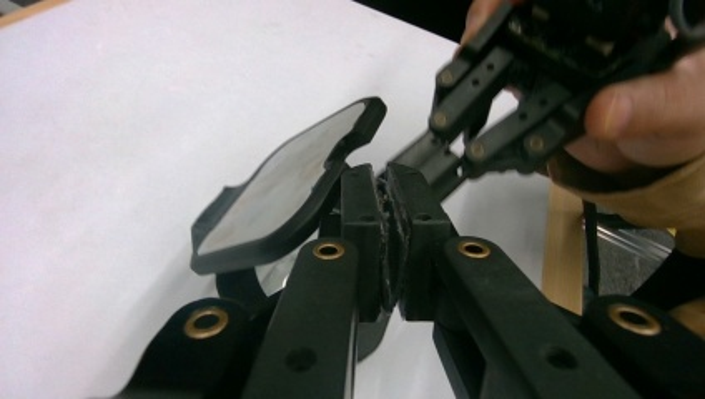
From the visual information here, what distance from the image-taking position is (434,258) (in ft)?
0.260

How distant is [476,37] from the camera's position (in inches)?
6.29

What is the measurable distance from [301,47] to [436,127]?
29.1 centimetres

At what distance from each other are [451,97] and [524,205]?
20.5 cm

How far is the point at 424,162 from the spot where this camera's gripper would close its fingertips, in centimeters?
5.2

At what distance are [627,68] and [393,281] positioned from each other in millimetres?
141

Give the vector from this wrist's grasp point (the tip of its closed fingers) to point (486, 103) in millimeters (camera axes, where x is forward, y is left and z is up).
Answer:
(56, -56, 39)

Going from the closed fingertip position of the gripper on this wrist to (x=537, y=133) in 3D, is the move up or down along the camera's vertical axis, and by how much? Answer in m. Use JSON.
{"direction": "up", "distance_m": 0.023}

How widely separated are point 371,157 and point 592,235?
8.13 inches

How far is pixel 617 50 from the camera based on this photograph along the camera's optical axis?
147 mm

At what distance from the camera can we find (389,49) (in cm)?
42.9

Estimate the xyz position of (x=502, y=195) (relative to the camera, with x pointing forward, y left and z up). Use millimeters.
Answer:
(324, -135, 4)

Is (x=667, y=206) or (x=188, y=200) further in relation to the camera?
(x=188, y=200)

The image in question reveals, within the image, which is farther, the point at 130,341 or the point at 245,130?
the point at 245,130

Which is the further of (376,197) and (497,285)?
(376,197)

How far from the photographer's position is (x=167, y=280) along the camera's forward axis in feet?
0.724

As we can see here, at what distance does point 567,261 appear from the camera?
0.295 m

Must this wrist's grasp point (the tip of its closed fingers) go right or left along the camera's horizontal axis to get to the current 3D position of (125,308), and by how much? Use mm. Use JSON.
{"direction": "left", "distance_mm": 136}

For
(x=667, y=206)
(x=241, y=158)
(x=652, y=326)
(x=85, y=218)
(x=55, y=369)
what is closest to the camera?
(x=652, y=326)

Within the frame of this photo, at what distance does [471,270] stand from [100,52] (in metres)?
0.388

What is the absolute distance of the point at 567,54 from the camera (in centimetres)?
15.0

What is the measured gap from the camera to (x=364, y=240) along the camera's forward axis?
3.27 inches

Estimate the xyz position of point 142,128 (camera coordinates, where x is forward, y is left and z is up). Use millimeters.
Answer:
(284, 167, 56)

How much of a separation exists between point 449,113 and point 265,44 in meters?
0.297

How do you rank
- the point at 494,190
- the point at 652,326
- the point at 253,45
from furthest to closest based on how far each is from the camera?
the point at 253,45
the point at 494,190
the point at 652,326

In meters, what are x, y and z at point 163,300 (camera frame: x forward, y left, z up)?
(0.214, 0.113, -0.060)

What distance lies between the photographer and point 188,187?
0.262 meters
